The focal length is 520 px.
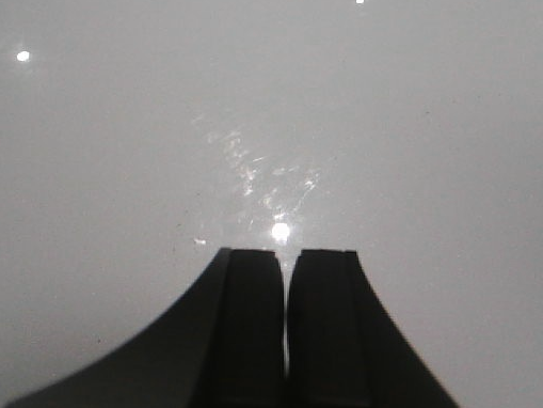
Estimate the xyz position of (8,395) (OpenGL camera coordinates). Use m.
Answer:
(-0.167, -0.121, -0.350)

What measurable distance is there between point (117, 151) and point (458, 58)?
0.31 meters

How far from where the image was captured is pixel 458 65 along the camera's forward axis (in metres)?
0.45

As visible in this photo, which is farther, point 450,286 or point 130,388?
point 450,286

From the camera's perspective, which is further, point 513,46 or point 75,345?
point 513,46

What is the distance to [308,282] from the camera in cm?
10.4

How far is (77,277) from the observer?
0.39m

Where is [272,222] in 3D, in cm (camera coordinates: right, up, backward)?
(0.1, -1.4, -39.1)

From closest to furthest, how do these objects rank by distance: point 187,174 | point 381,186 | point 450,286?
point 450,286, point 381,186, point 187,174

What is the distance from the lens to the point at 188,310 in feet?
0.30

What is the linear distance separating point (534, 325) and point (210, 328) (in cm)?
30.0

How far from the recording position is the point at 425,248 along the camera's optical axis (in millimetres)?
362

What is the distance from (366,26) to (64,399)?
0.49m

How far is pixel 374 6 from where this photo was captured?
510 millimetres

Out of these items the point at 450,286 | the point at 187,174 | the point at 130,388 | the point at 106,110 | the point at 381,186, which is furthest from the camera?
the point at 106,110

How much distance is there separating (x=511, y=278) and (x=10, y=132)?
43.2 cm

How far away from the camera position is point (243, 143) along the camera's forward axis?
43.6 cm

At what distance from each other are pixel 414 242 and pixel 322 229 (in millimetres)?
65

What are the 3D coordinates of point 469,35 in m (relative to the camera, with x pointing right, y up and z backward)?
(0.183, 0.155, -0.470)

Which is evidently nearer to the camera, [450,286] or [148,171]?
[450,286]

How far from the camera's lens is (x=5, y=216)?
0.43 meters

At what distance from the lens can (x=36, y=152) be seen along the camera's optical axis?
1.520 ft

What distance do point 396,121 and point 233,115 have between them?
0.14 meters
